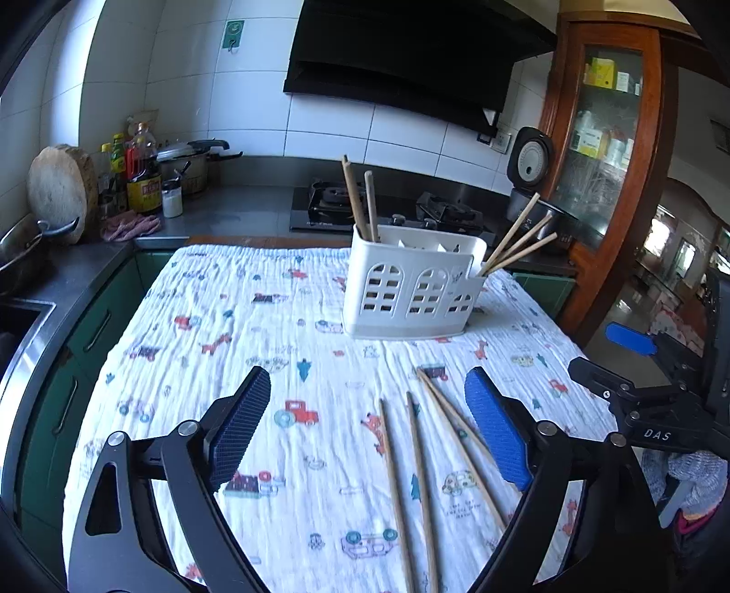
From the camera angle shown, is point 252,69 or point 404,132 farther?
point 404,132

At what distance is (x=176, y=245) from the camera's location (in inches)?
22.74

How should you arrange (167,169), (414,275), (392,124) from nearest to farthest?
(414,275) < (167,169) < (392,124)

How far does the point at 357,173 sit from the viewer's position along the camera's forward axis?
3.541 feet

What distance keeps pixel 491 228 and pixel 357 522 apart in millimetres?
1121

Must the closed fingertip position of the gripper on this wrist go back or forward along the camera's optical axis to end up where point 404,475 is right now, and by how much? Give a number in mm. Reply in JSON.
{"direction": "forward", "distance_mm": 100}

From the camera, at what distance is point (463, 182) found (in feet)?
3.98

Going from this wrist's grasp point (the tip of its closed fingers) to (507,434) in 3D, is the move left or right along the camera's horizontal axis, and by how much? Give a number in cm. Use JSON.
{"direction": "right", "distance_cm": 4.4}

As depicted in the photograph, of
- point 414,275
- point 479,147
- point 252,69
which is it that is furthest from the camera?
point 479,147

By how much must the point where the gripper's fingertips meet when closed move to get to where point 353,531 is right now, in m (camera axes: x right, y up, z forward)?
(-0.012, -0.167, 0.046)

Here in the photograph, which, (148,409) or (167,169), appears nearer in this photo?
(148,409)

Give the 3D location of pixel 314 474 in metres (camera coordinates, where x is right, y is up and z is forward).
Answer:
(-0.050, -0.166, 0.219)

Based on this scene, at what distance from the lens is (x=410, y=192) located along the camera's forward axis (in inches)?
45.96

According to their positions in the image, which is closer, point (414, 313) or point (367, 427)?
point (367, 427)

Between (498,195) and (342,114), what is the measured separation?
0.85 meters

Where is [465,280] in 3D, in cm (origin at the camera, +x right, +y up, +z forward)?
(13.1, 1.9, 36.6)

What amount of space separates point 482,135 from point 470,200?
1.093 feet

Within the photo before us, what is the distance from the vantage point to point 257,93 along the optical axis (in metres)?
0.81

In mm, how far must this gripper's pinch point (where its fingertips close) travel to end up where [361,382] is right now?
204

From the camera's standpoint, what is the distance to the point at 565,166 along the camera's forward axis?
1022 millimetres

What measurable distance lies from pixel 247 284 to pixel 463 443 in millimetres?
402

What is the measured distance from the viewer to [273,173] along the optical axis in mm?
1001

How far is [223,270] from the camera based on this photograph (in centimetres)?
46.6

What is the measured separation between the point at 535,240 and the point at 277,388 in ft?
3.48

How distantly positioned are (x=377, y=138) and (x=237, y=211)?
644mm

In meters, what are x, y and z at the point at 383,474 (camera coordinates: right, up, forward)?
(0.015, -0.172, 0.230)

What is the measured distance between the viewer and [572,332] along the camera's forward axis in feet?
3.28
